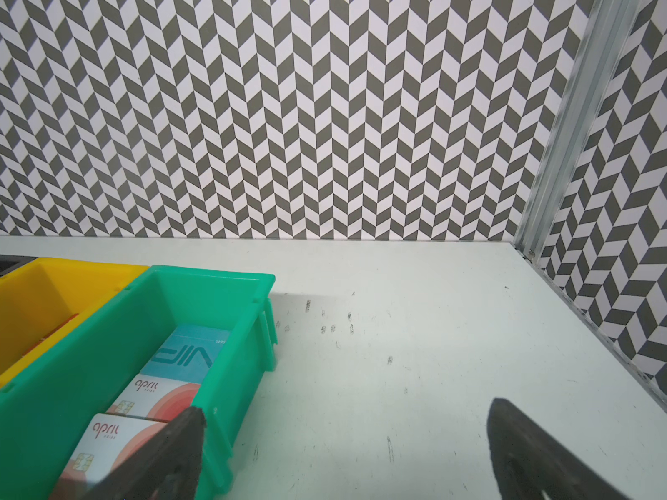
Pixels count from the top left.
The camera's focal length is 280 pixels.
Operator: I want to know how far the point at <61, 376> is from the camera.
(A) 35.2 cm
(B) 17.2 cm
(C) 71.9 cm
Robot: (B) 17.2 cm
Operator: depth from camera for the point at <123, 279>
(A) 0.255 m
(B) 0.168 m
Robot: (A) 0.255 m
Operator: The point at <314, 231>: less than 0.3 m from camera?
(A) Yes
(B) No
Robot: (B) No
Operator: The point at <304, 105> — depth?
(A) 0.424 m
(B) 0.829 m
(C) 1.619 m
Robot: (A) 0.424 m
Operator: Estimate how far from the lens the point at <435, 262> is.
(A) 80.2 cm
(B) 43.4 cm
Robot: (B) 43.4 cm
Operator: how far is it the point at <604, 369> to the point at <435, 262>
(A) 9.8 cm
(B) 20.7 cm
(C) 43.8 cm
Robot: (B) 20.7 cm
